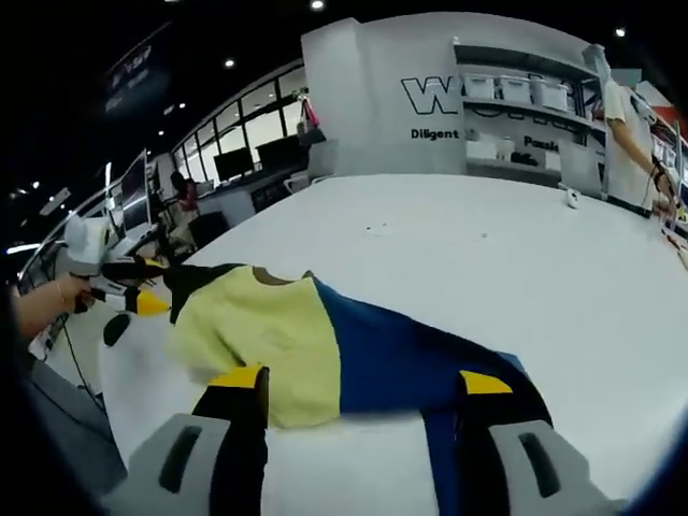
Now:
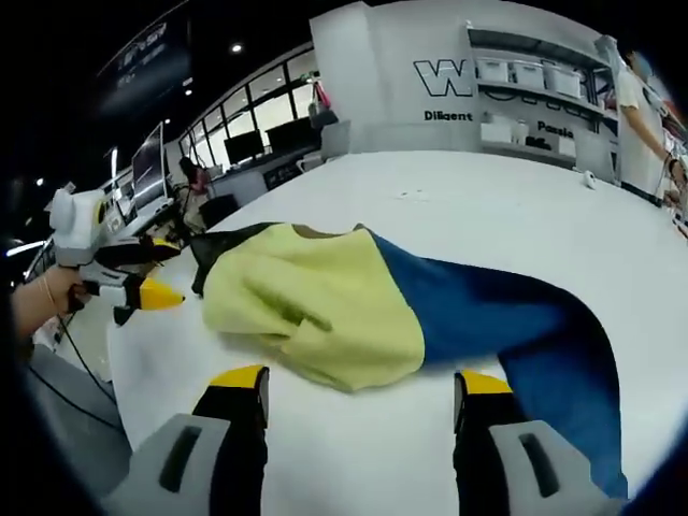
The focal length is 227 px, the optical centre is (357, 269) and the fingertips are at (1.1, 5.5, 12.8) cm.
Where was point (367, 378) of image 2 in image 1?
[296, 419]
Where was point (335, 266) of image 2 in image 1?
[281, 313]
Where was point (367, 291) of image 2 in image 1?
[305, 339]
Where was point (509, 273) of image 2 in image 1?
[441, 331]
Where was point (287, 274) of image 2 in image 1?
[240, 318]
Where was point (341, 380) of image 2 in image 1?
[276, 416]
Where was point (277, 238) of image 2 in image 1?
[239, 280]
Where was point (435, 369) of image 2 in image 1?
[356, 417]
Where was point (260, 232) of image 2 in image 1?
[226, 273]
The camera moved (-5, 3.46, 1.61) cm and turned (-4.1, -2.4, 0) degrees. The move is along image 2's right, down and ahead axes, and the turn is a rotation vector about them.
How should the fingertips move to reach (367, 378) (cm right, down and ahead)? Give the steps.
Match in image 1: (296, 419)
Lens distortion: too large to triangulate
Depth ~ 14.2 cm
Right of the camera ~ 0.7 cm
Down from the camera ~ 7.5 cm
From the fingertips = (right, down, depth) - fingertips = (0.7, 7.5, 14.2) - (1.1, 5.5, 12.8) = (-0.4, 2.0, 1.4) cm
Is that point where the fingertips would close? no
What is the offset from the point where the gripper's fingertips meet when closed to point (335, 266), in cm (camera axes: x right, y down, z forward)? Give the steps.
Match in image 1: (281, 313)
Lens distortion: too large to triangulate
Depth ~ 23.7 cm
Right of the camera = (x - centre x) * depth / focal length = (335 - 357) * 23.7 / 227 = -2.3 cm
Down from the camera = (y - centre y) * depth / focal length = (266 - 269) * 23.7 / 227 = -0.3 cm
From the fingertips = (right, down, depth) - fingertips = (-2.3, -0.3, 23.7) - (1.1, 5.5, 12.8) = (-3.4, -5.8, 10.9) cm
Is that point where the fingertips would close? no
